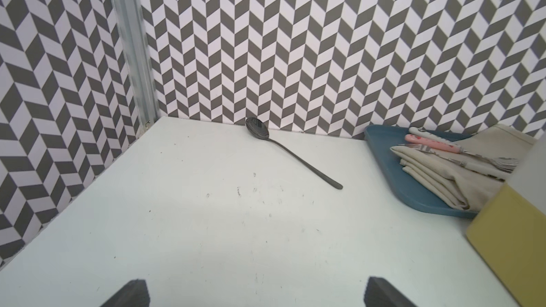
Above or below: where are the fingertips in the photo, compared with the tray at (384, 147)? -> In the photo, the fingertips are below the tray at (384, 147).
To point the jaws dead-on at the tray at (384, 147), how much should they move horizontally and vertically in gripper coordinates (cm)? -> Move 23.9cm right and 8.1cm down.
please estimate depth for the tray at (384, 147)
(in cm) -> Close to 39.9cm.
